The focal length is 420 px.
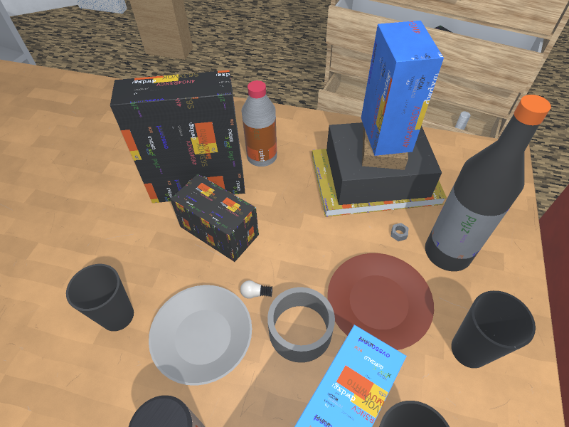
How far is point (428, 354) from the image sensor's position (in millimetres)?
587

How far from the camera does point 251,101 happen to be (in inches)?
27.47

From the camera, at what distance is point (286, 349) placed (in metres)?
0.553

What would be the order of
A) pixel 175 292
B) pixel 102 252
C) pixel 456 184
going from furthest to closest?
1. pixel 102 252
2. pixel 175 292
3. pixel 456 184

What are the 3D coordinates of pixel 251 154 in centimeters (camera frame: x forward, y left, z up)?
(78.1, 6.2, 11.1)

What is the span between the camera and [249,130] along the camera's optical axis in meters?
0.733

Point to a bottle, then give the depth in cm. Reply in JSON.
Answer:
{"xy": [259, 126], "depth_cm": 71.9}

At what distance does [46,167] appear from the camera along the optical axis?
0.804 m

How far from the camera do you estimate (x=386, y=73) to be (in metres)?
0.564

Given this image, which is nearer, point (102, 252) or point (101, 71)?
point (102, 252)

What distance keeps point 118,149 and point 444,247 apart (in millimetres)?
632

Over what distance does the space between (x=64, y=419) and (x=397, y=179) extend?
0.585 metres

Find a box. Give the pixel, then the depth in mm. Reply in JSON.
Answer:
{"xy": [180, 130], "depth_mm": 624}

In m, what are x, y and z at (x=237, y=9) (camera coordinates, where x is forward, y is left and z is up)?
(2.453, 0.278, 1.197)

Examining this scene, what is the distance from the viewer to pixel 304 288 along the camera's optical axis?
0.596 meters

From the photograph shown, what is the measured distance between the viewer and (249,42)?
2.250 metres

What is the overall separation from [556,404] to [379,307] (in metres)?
0.253

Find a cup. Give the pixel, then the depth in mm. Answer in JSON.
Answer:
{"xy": [497, 324], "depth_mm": 555}

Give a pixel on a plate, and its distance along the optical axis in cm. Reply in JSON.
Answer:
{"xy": [382, 299], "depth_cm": 63.2}

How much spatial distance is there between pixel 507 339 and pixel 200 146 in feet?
1.674

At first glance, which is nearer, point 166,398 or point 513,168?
point 166,398
